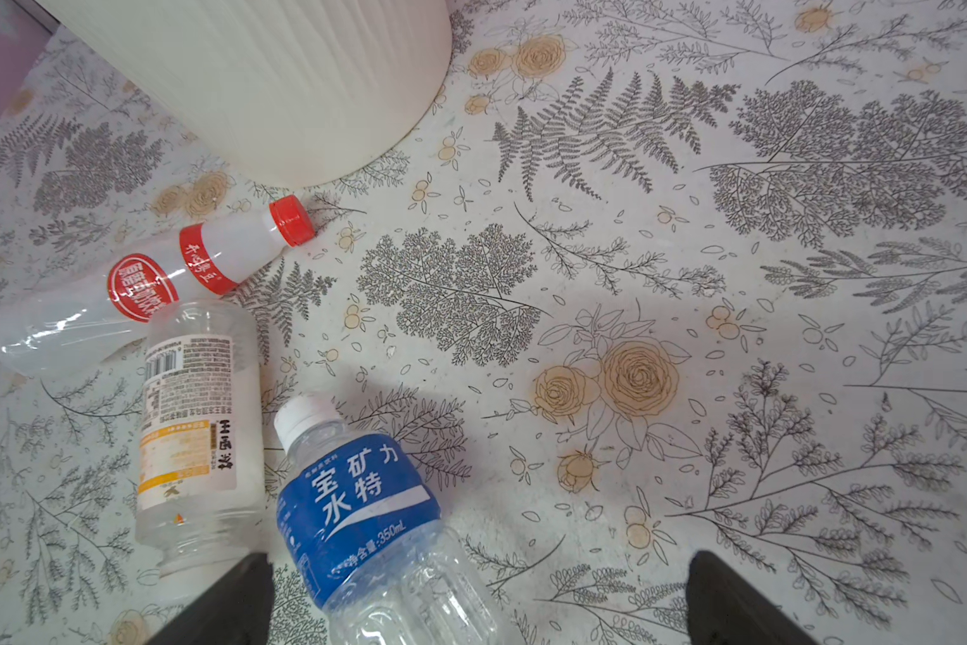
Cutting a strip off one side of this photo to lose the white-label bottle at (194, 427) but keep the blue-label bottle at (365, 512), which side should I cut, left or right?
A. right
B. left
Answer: B. left
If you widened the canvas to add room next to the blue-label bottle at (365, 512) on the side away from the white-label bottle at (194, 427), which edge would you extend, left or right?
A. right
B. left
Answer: A. right
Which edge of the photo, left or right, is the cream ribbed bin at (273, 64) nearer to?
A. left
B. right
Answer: A. left
